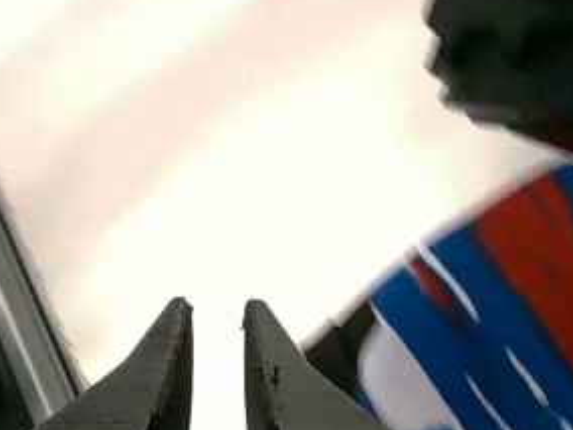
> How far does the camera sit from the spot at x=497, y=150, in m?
Somewhere near 0.260 meters.
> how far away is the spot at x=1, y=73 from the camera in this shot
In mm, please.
372 millimeters, roughly.
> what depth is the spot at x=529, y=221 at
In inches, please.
About 9.6 inches from the camera.
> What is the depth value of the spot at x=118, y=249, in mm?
Roughly 316 millimeters.
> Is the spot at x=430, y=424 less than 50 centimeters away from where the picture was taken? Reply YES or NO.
YES
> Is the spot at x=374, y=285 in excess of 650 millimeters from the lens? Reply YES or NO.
NO
